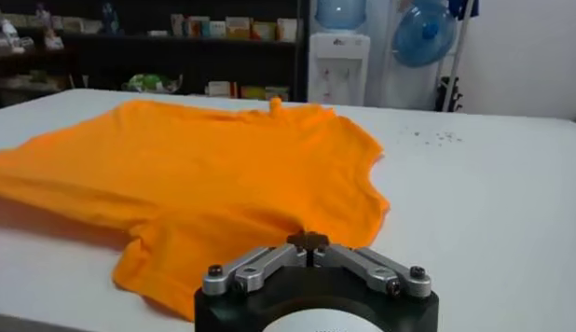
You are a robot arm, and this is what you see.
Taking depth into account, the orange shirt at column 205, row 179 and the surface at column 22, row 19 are 102 inches apart.
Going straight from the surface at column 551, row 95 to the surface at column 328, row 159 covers 81 inches.
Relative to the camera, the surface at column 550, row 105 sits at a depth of 71 inches.
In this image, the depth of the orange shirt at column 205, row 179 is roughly 15 inches.
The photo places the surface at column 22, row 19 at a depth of 81 inches.
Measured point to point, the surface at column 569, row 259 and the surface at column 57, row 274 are 18 inches apart.
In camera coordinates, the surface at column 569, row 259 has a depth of 11 inches.
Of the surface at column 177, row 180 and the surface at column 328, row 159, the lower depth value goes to the surface at column 177, row 180.
